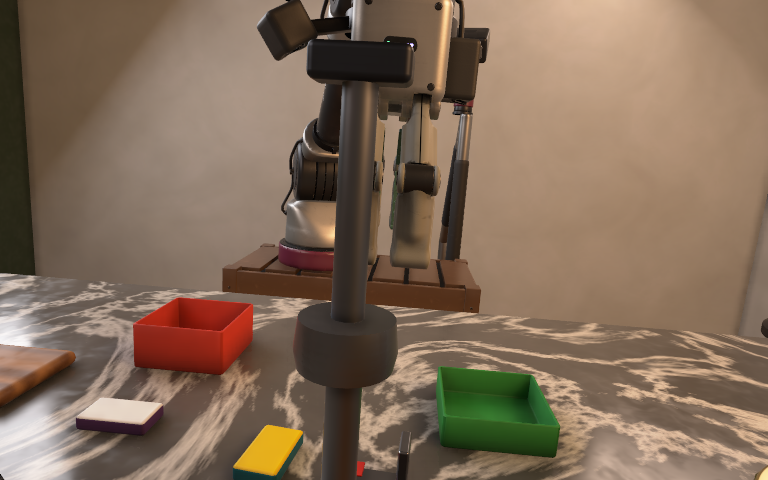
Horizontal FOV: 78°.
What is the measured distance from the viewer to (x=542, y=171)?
2.291 m

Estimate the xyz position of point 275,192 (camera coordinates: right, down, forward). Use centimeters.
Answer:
(-54.5, -23.9, 239.4)

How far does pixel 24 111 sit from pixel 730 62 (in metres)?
3.389

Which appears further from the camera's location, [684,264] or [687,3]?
[684,264]

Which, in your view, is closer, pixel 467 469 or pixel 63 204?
pixel 467 469

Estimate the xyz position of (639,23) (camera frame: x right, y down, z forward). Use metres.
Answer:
(1.152, -0.976, 2.150)

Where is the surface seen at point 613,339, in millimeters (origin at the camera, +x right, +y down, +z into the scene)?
(339, 147, 705)

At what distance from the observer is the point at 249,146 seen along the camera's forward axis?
236.2 cm

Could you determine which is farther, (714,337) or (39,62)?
(39,62)

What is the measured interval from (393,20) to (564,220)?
2.243 meters

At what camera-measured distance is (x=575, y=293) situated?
2.385 m

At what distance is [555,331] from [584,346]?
0.058m

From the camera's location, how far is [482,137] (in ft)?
7.486

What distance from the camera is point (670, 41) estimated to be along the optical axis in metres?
2.155

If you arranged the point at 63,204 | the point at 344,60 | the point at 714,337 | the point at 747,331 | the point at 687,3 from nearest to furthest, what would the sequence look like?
the point at 344,60 < the point at 714,337 < the point at 687,3 < the point at 747,331 < the point at 63,204

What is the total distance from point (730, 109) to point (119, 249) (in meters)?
3.064

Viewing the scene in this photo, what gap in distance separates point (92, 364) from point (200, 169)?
2.033 meters

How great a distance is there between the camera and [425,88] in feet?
0.877

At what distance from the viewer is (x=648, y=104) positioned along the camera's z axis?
7.242 feet

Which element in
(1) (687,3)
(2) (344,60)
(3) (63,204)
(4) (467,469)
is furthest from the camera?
(3) (63,204)

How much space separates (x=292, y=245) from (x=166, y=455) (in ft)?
2.029

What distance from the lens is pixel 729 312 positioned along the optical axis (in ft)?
7.714

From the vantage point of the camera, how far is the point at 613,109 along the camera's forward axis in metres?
2.221
